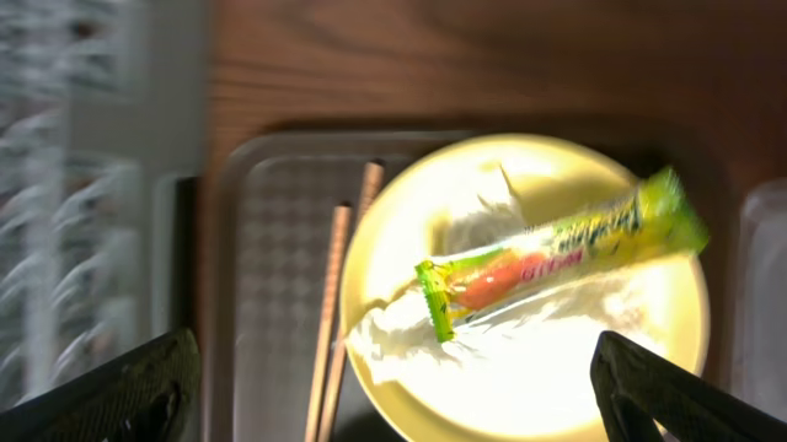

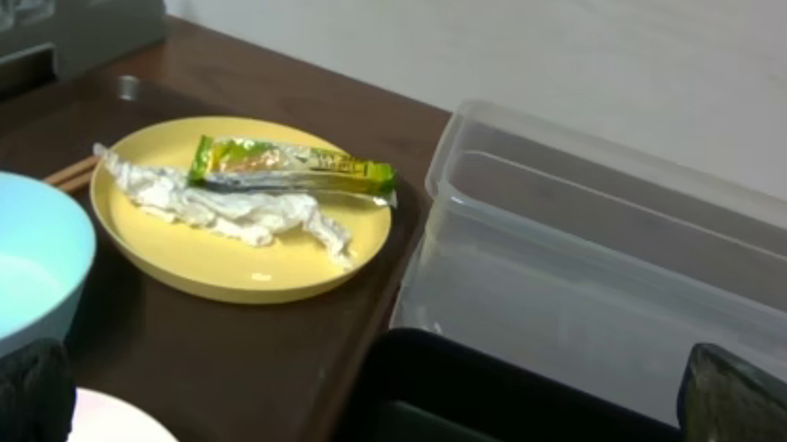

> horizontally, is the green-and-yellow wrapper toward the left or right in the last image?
left
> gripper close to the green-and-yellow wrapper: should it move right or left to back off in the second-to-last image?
left
